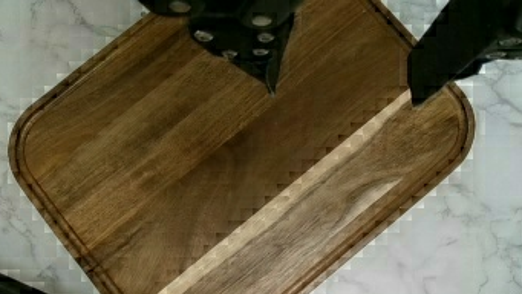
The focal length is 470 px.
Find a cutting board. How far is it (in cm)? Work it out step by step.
Pixel: (228, 199)
Edges: (140, 22), (341, 265)
Size in pixels = sqrt((341 - 140)^2 + (265 - 22)^2) = 315 px
Actual size ≈ 31.4 cm
Depth = focal length * actual size / size in pixels = 470 * 31.4 / 315 = 46.9 cm
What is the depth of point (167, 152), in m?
0.462
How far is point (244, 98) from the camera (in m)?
0.469
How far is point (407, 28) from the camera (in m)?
0.492
